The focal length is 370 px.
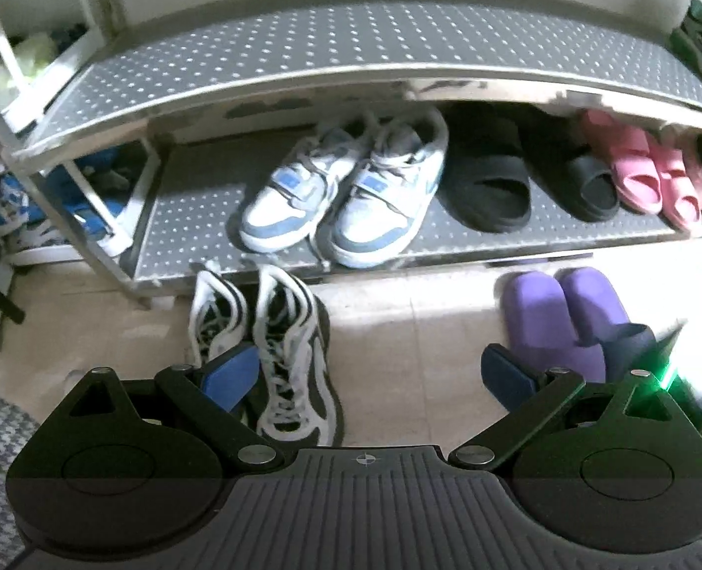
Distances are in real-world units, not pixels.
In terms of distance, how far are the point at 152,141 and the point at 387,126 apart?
1.388ft

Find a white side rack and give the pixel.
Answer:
(66, 72)

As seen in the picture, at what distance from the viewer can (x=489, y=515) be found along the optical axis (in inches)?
1.78

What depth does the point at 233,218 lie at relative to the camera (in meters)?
0.512

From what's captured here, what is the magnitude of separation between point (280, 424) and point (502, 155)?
0.441 metres

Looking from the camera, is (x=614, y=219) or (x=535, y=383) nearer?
(x=535, y=383)

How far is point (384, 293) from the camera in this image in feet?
1.632

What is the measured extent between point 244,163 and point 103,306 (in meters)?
0.339

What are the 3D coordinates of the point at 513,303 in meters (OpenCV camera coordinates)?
(0.216, 0.027, 0.457)

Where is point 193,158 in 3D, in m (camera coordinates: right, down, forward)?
(-0.284, -0.221, 0.587)

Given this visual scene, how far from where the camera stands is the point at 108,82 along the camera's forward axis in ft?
0.939

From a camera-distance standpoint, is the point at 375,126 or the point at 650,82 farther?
the point at 375,126

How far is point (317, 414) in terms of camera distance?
1.220 feet

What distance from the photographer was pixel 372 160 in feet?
1.416

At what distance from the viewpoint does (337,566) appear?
3.8cm

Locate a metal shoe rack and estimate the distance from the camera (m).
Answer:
(312, 75), 0.239 m

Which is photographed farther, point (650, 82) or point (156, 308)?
point (156, 308)

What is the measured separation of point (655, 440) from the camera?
0.051 meters

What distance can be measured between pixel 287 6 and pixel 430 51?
0.692 ft
